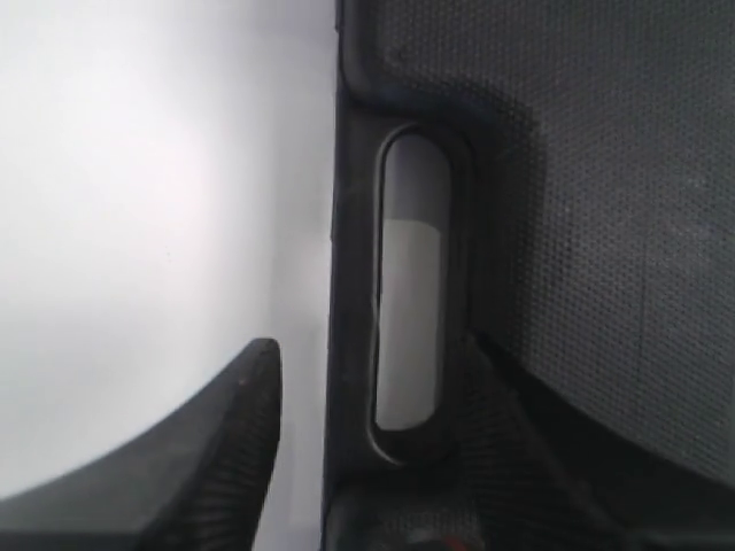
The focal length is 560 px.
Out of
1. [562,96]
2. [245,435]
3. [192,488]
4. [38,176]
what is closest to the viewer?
[192,488]

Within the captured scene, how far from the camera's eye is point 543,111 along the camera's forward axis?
145 millimetres

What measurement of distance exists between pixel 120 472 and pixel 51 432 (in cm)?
14.4

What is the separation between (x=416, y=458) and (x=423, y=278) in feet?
0.199

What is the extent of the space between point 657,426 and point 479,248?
0.217 ft

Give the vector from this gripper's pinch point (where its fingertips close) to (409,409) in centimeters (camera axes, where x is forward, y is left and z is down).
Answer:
(7.5, -1.3, 2.3)

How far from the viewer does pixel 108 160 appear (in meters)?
0.184

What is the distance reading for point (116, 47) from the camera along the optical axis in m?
0.183

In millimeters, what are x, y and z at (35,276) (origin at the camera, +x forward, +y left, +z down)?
(183, 106, 8)

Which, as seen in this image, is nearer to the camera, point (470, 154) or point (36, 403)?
point (470, 154)

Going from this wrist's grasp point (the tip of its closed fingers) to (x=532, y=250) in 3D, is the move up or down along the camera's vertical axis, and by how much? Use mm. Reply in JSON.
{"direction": "up", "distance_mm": 32}

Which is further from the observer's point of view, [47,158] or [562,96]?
[47,158]

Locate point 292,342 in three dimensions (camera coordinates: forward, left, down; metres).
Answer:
(0.193, 0.025, 0.032)

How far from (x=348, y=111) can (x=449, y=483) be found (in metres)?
0.105

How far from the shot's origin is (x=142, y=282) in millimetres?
187

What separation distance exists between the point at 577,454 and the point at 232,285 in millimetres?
138

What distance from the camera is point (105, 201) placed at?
184 millimetres

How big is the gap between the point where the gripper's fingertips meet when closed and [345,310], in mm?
44

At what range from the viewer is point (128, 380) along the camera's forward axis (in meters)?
0.188

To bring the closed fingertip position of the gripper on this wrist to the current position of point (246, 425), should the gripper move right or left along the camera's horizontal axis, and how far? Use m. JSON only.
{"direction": "left", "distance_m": 0.021}

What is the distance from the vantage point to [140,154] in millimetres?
185

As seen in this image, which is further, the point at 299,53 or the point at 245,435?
the point at 299,53

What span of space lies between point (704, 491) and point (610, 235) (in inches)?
3.73

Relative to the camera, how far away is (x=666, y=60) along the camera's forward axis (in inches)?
5.85

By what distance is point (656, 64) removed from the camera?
148mm

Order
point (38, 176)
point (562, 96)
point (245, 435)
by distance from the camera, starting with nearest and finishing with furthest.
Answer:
point (245, 435) → point (562, 96) → point (38, 176)

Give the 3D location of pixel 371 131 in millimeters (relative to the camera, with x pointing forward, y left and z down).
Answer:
(160, -2, -34)
